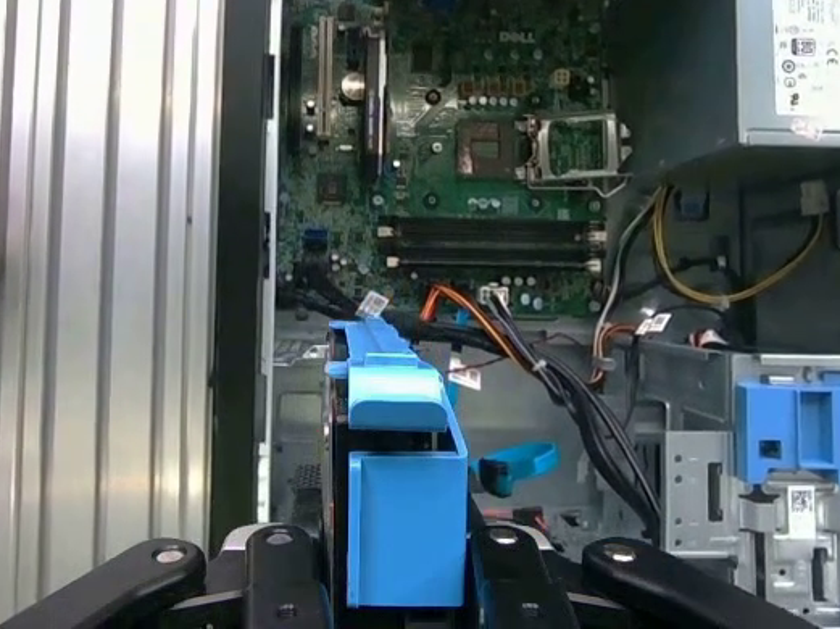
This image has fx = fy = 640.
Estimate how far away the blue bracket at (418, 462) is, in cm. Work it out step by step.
Physical span ≈ 2.1 cm
Opposite edges: (348, 468), (467, 458)
Span in the image = √((467 − 348)² + (468 − 458)²) = 119 px
Depth = focal length × physical span ÷ span in the image = 640 × 2.1 ÷ 119 = 11.3 cm
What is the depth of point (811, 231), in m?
0.39
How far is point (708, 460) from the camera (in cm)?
30.7
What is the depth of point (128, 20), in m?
0.48
